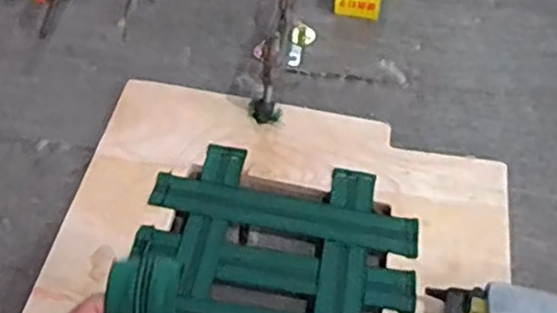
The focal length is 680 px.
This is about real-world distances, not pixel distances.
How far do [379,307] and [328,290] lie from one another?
0.170 feet

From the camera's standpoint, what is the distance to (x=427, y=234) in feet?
2.425

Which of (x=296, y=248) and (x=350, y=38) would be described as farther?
(x=350, y=38)

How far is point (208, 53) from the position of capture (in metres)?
0.941

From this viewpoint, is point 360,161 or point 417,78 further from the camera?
point 417,78

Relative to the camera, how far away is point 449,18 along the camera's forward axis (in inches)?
38.82

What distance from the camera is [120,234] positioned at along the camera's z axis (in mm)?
728

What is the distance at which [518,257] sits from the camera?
28.71 inches

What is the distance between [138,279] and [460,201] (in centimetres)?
43.7

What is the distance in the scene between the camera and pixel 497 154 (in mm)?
826

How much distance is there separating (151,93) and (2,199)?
0.232 m

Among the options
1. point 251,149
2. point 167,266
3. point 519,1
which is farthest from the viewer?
point 519,1

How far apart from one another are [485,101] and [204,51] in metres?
0.375

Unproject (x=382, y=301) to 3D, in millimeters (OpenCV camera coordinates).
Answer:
(99, 143, 685)

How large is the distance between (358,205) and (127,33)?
43.9cm

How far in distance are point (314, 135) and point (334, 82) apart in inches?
4.48

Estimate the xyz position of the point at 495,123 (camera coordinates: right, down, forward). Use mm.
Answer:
(259, -40, 856)

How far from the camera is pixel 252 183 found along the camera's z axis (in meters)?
0.780

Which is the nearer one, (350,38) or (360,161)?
(360,161)

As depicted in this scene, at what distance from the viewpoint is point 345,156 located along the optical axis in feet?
2.629

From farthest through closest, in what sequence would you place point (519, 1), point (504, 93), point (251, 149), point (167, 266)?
point (519, 1)
point (504, 93)
point (251, 149)
point (167, 266)

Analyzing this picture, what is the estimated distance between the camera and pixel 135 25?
980 millimetres

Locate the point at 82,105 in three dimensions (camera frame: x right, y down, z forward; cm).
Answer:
(-25.7, -6.7, 86.4)
